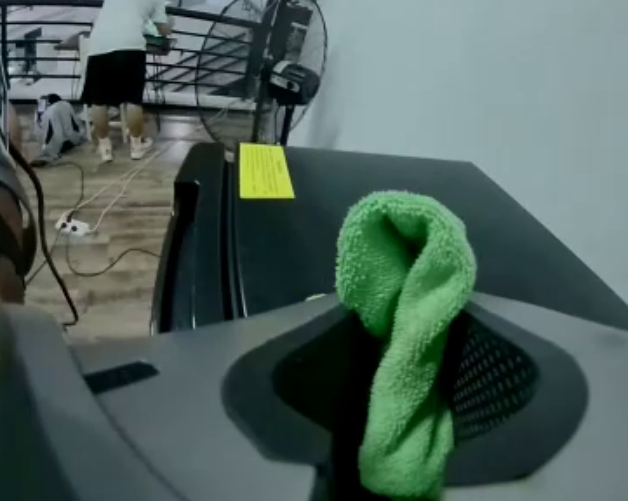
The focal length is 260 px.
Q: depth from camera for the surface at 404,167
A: 28.2 centimetres.
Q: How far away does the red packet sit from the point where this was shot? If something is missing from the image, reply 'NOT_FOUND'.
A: NOT_FOUND
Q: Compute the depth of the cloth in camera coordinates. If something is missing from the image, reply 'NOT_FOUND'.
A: 9.3 centimetres.
